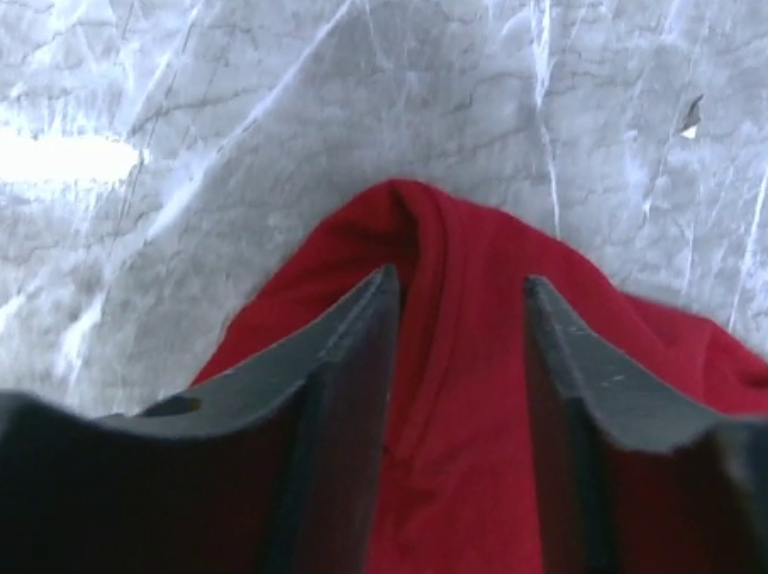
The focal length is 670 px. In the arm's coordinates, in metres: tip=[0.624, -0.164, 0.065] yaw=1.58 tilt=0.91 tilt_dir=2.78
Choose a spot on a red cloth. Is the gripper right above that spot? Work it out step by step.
Red cloth: pixel (456, 517)
Going straight down, the gripper lands at: (419, 271)
Offset right in the picture ≈ 0.016 m
Offset up in the picture ≈ -0.077 m
Picture right, in the arm's axes = (cos(yaw), sin(yaw)) = (cos(1.58), sin(1.58)) = (-0.009, 1.000)
Picture up, in the arm's axes = (-sin(yaw), cos(yaw)) = (-1.000, -0.009)
Move = offset right · picture right + offset up · picture up = 0.016 · (-0.009, 1.000) + (-0.077) · (-1.000, -0.009) = (0.077, 0.017) m
New position = tip + move = (0.624, -0.164) + (0.077, 0.017) = (0.701, -0.147) m
Distance to move = √(0.077² + 0.017²) = 0.079 m
Lined up (within 0.02 m)? 0.079 ≥ 0.02, so no
